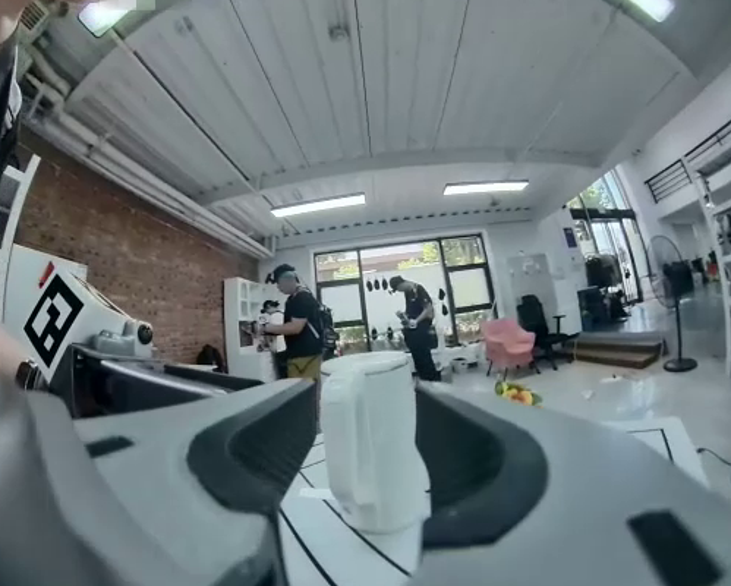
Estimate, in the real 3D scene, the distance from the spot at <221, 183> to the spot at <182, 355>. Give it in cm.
214 cm
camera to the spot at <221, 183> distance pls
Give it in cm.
227 cm
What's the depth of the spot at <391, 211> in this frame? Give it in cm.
364 cm
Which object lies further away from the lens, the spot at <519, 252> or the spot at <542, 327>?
the spot at <519, 252>
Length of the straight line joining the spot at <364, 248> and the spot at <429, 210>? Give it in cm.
147 cm
